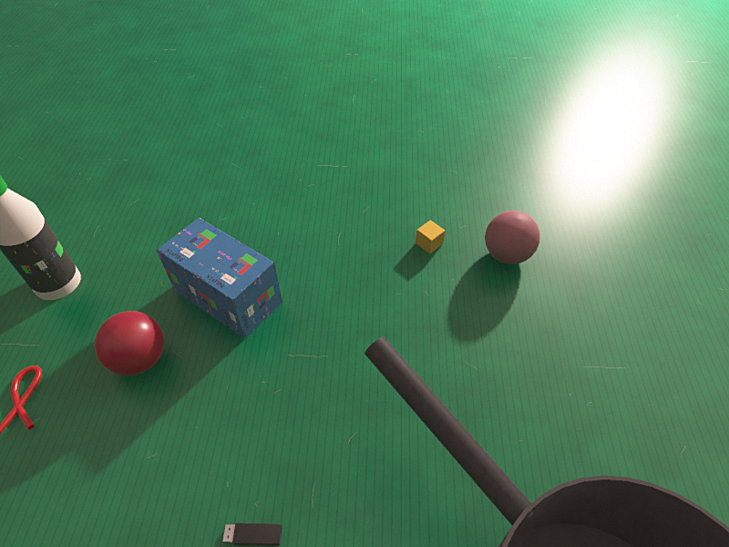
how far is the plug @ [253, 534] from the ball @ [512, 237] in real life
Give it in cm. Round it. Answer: 42
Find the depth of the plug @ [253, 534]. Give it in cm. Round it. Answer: 47
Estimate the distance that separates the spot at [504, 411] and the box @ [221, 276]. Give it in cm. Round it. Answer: 33
